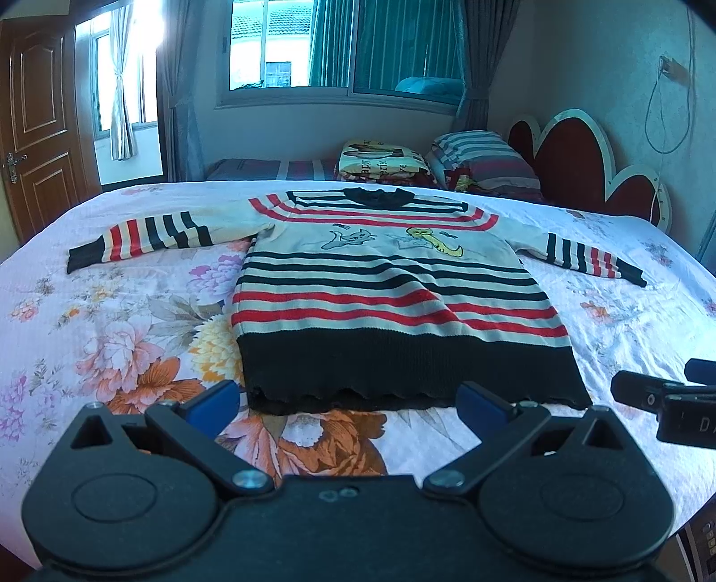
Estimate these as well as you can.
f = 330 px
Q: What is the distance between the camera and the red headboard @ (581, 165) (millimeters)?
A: ~1349 mm.
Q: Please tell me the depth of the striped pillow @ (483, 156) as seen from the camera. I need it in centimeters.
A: ~154.9 cm.
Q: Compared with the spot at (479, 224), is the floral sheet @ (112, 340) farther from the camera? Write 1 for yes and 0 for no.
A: 0
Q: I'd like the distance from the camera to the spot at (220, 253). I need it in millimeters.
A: ~482 mm.
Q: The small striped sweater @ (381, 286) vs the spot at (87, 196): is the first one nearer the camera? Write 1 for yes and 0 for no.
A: 1
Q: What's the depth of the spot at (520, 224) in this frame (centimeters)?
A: ~66.1 cm.
